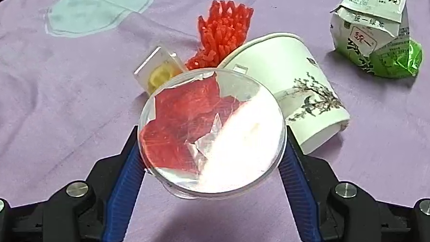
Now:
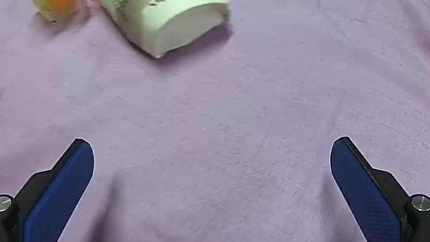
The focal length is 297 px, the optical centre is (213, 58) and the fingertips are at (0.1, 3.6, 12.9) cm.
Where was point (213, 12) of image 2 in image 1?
[337, 126]
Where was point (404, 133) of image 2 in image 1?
out of view
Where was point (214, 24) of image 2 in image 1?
[332, 134]
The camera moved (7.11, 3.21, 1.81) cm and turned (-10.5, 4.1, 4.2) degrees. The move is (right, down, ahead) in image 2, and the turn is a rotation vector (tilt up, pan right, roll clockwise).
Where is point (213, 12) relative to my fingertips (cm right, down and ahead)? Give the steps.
Same point in image 1: (337, 126)
Lens distortion: too large to triangulate
Depth by eye ≈ 17.3 cm
Right of the camera = (x - centre x) × depth / focal length = (213 - 213) × 17.3 / 297 = 0.0 cm
Down from the camera = (y - centre y) × depth / focal length = (12 - 58) × 17.3 / 297 = -2.7 cm
Offset = (right, down, depth) - fingertips = (0.0, -2.7, 17.3) - (0.1, 3.6, 12.9) = (-0.1, -6.3, 4.4) cm
Between the fingers? no
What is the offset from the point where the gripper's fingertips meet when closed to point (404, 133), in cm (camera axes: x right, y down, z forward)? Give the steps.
Same point in image 1: out of view, so can't triangulate
Depth by eye ≈ 13.6 cm
Right of the camera ≈ 10.6 cm
Down from the camera ≈ 4.2 cm
Offset = (right, down, depth) - fingertips = (10.6, 4.2, 13.6) - (0.1, 3.6, 12.9) = (10.5, 0.6, 0.7) cm
Between the fingers? no
